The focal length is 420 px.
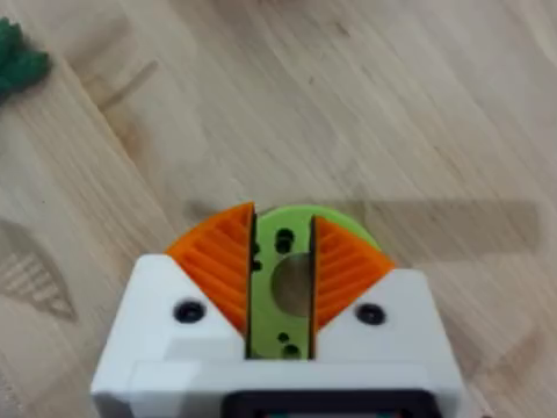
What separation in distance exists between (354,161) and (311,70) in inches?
2.43

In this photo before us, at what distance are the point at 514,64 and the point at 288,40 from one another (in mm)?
134

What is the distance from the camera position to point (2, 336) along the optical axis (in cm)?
25.1

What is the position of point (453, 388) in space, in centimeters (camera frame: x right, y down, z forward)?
(4.4, 4.6, 10.9)

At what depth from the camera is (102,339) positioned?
248 mm

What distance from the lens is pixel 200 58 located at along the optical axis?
260 millimetres

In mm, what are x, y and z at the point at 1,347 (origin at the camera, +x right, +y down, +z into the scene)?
(-165, 83, 251)

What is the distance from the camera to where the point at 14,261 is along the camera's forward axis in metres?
0.255

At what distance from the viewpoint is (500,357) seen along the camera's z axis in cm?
23.5

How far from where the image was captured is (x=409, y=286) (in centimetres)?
15.5

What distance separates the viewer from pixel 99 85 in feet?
0.857

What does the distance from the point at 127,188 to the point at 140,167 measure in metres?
0.015

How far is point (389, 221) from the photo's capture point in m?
0.245

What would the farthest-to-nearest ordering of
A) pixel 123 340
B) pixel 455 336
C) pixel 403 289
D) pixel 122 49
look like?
pixel 122 49, pixel 455 336, pixel 403 289, pixel 123 340

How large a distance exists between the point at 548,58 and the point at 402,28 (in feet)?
0.282

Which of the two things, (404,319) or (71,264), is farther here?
(71,264)

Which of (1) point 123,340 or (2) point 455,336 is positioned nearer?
(1) point 123,340

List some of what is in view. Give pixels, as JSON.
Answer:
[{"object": "green round disc", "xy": [288, 261]}]
